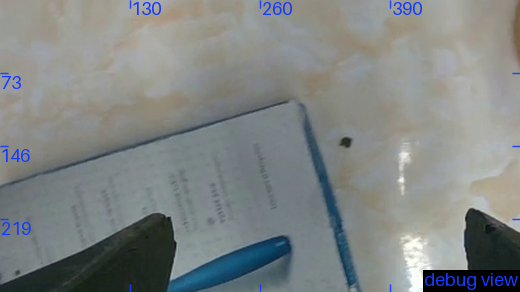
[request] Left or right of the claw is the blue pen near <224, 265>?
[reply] left
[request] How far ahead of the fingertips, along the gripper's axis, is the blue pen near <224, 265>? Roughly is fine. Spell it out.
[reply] four centimetres
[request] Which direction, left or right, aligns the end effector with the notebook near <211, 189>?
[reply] left
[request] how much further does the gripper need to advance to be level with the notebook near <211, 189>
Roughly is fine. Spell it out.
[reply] seven centimetres
